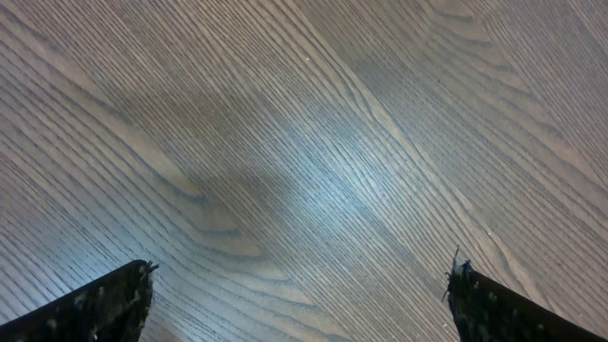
How much distance separates the camera from the spot at (x=423, y=295), in centimeters? Just the number.
=> 28.0
How far is the spot at (x=567, y=193) from the spot at (x=423, y=295), in centimeters? Just the number.
=> 18.0
Find the distance between the spot at (x=344, y=123) and the spot at (x=444, y=140). Give it in centimeters. Just the number.
=> 9.5
Which one is farther, camera-wise: the spot at (x=122, y=175) or the spot at (x=444, y=140)?
=> spot at (x=444, y=140)
